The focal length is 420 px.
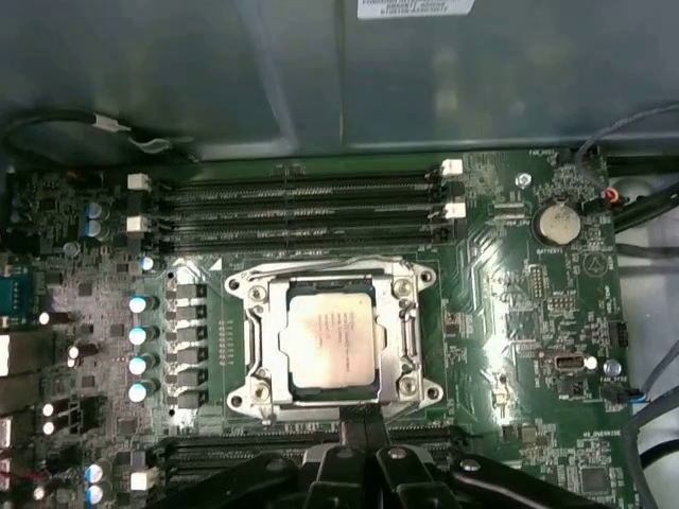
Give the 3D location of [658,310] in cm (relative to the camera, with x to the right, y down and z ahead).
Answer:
(16.7, 2.7, 21.7)

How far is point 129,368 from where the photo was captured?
20.2cm

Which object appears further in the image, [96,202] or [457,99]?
[96,202]

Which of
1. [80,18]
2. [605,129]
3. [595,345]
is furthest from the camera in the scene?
[595,345]

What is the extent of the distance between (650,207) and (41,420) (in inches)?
12.64

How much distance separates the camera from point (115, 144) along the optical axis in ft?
0.618

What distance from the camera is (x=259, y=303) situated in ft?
0.656

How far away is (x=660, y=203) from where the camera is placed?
0.216 metres

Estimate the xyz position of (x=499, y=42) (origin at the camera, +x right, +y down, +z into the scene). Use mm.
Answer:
(48, -64, 123)

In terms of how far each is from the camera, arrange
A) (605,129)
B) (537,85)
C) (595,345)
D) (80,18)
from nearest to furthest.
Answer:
(80,18), (537,85), (605,129), (595,345)

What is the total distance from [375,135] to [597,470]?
0.189 meters

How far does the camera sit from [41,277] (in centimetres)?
20.7

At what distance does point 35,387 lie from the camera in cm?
19.8

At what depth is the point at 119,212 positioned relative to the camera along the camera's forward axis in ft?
0.689

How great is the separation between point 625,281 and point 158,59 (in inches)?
9.31

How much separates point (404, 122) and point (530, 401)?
0.143 meters

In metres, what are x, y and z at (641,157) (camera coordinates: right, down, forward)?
(0.163, -0.055, 0.224)

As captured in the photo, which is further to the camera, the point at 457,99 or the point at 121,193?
the point at 121,193

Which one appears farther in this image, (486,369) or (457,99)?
(486,369)

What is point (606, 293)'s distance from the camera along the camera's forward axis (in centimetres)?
20.5

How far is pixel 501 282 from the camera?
205 mm

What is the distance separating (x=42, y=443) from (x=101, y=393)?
34mm
